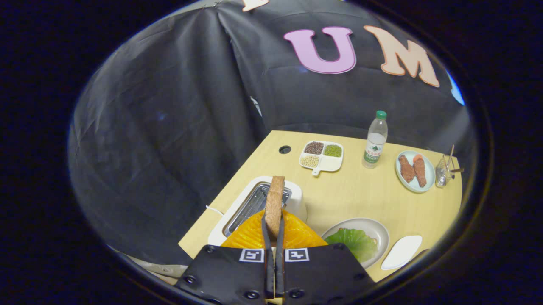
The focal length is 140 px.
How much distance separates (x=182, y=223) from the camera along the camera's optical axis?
20.56 inches

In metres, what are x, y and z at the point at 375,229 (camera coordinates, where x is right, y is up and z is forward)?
(0.255, -0.211, 0.237)

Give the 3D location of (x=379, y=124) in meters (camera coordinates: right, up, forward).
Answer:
(0.281, 0.103, 0.287)

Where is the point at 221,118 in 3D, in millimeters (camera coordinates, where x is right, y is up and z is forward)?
(-263, 219, 610)

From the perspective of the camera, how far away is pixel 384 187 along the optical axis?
0.334 m

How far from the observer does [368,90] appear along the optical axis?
40.0cm

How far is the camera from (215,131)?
612 mm

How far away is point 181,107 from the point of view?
0.448 meters

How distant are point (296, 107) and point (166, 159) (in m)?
0.656

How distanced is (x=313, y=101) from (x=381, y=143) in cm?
38.3

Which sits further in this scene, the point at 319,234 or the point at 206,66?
the point at 206,66

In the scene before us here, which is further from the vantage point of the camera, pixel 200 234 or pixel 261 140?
pixel 261 140

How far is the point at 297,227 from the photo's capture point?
0.100m

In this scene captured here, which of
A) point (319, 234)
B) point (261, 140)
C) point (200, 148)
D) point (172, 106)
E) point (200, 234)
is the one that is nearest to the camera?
point (319, 234)

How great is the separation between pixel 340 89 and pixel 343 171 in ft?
1.264

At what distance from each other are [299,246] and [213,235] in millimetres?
193

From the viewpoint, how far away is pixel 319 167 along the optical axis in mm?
452

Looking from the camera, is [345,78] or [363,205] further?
[345,78]

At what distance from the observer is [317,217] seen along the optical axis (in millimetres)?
336

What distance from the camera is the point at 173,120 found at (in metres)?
0.436

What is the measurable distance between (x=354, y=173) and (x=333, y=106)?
13.93 inches

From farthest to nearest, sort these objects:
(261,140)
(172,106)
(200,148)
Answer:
(261,140) > (200,148) > (172,106)

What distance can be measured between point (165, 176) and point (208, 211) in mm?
263
